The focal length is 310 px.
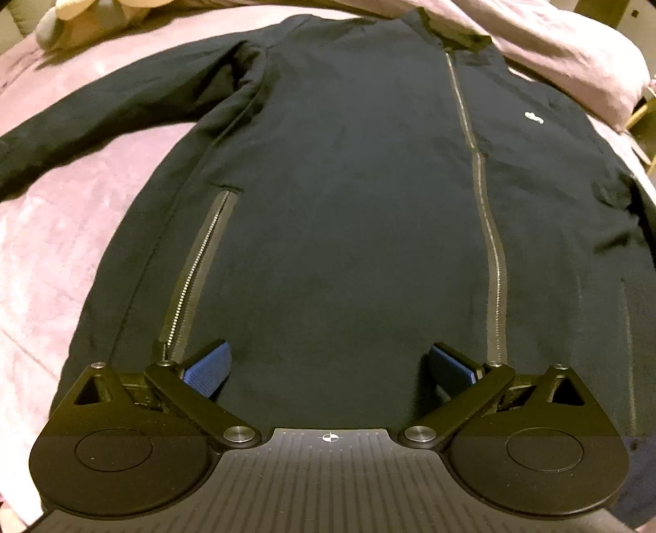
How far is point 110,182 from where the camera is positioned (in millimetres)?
195

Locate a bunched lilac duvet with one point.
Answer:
(574, 53)

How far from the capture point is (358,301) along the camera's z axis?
0.156 metres

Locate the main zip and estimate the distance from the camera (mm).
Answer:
(479, 197), 207 mm

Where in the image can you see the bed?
(49, 254)

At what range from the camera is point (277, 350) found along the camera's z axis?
0.139m

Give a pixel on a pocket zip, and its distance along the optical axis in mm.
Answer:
(197, 274), 153 mm

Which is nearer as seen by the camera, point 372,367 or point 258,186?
point 372,367

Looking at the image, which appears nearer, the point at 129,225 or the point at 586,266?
the point at 129,225

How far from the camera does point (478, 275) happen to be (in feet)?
0.567

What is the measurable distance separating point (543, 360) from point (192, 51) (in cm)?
41.8

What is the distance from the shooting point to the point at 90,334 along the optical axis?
12.7cm

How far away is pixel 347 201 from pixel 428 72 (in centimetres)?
25.6

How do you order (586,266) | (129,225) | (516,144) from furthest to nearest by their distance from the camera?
(516,144)
(586,266)
(129,225)

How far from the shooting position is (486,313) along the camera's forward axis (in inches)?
6.37

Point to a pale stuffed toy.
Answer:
(82, 20)

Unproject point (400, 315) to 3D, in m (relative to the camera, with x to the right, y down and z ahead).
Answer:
(0.037, 0.023, 0.156)

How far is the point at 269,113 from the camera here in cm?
22.4

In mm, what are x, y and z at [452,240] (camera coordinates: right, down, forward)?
(78, -20, 183)

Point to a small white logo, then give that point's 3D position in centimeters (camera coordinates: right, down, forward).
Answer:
(533, 118), at (26.1, -19.6, 29.2)

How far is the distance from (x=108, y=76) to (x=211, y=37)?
140 millimetres

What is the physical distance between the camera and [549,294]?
169 millimetres

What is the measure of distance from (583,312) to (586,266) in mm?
43
